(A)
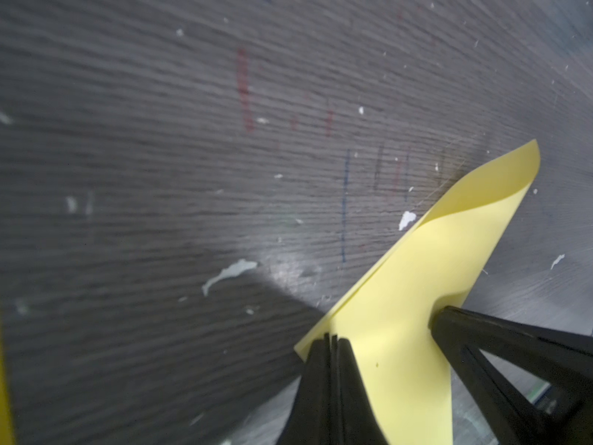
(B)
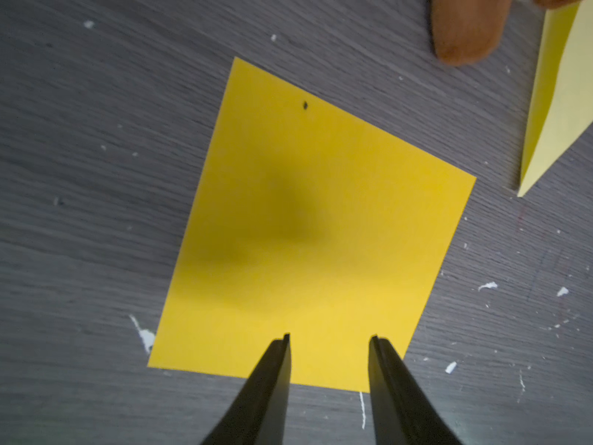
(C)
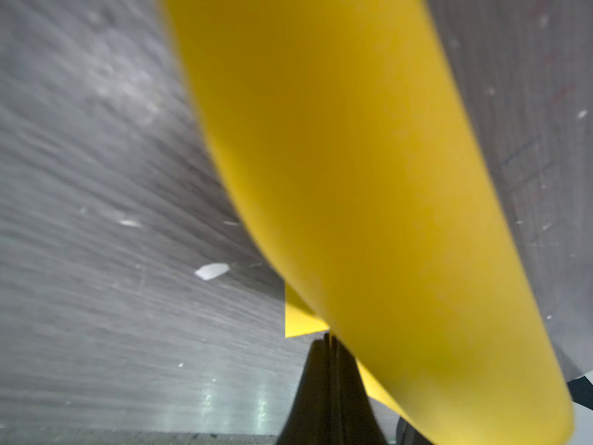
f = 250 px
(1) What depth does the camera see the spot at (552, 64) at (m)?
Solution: 0.053m from the camera.
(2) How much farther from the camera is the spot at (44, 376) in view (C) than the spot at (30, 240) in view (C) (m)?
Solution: The gap is 0.034m.
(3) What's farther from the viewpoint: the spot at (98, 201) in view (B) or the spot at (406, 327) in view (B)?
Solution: It would be the spot at (406, 327) in view (B).
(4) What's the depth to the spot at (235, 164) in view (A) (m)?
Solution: About 0.070m.
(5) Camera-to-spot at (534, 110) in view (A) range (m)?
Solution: Somewhere near 0.137m.
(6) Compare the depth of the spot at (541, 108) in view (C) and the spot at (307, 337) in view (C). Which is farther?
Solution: That would be the spot at (307, 337) in view (C).
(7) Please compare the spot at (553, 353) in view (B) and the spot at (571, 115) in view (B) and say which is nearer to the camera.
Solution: Going with the spot at (571, 115) in view (B).
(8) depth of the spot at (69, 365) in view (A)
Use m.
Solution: It's roughly 0.065m from the lens.
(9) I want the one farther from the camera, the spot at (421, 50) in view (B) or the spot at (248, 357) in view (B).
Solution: It's the spot at (248, 357) in view (B).
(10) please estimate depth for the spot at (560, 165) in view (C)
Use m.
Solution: Depth: 0.074m.
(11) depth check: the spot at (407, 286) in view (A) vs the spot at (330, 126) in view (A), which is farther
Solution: I think the spot at (407, 286) in view (A).
